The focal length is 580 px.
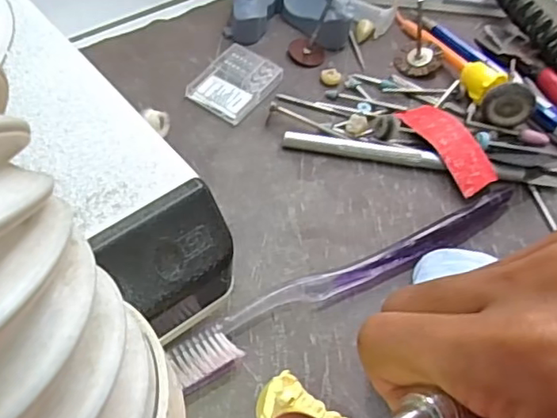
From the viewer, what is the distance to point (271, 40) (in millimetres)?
350

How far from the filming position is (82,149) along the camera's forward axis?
200mm

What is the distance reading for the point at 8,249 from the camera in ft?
0.234

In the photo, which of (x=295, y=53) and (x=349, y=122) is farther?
(x=295, y=53)

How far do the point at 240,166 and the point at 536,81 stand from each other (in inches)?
6.82

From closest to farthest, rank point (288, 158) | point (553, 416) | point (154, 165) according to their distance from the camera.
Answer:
point (553, 416) → point (154, 165) → point (288, 158)

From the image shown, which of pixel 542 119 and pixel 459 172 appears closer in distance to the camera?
pixel 459 172

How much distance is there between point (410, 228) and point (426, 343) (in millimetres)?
135

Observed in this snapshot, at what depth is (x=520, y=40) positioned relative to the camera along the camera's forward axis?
368 mm

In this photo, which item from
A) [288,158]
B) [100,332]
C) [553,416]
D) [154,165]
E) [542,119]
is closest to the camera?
[100,332]

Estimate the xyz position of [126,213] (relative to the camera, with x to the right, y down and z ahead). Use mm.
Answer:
(-50, 2, 186)

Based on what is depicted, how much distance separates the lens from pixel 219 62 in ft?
1.068

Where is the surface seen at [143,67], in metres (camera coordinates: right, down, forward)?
(-0.076, -0.078, 0.323)

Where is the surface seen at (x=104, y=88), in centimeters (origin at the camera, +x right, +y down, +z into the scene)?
(-6.6, -4.6, 21.9)

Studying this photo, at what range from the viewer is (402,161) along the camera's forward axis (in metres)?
0.305

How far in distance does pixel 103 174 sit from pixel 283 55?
0.179 metres

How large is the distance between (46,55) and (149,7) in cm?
15.0

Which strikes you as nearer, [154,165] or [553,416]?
[553,416]

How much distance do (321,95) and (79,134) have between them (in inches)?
6.30

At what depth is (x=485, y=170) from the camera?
11.90 inches

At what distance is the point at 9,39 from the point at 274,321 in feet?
0.518

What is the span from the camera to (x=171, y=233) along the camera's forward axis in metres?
0.191

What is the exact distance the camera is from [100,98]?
214mm
